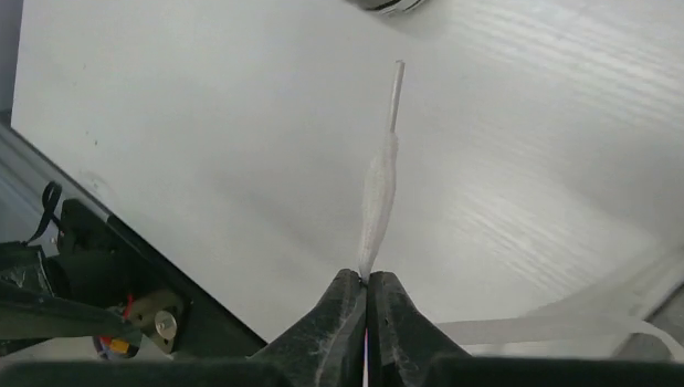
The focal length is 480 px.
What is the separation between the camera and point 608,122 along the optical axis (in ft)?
0.817

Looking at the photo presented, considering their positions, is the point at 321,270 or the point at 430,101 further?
the point at 321,270

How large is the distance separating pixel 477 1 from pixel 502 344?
21.1cm

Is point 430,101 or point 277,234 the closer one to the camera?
point 430,101

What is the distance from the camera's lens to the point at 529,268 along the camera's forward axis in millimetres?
280

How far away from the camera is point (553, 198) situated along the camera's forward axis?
269mm

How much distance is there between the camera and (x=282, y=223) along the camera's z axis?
38.1 cm

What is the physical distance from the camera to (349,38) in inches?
12.96

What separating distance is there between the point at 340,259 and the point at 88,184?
0.311 metres

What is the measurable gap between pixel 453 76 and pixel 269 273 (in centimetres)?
21.4

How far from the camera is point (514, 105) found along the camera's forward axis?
27.5cm

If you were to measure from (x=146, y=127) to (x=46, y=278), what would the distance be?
15.5 centimetres

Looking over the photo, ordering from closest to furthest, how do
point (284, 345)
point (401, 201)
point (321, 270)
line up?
point (284, 345), point (401, 201), point (321, 270)

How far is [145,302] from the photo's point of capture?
47.7 cm

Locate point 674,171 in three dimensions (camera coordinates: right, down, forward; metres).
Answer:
(0.172, -0.011, 0.234)

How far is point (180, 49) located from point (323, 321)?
37.5 cm

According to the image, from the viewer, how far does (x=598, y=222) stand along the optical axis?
0.842ft

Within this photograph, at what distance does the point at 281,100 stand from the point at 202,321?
21.9cm

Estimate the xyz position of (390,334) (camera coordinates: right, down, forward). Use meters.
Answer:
(0.010, 0.028, 0.092)

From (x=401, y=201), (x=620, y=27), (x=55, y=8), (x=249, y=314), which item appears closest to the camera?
(x=620, y=27)

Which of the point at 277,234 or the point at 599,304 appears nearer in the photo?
the point at 599,304

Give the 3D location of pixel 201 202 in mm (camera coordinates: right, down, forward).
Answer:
(-122, 9, 427)

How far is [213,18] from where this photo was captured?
393 millimetres
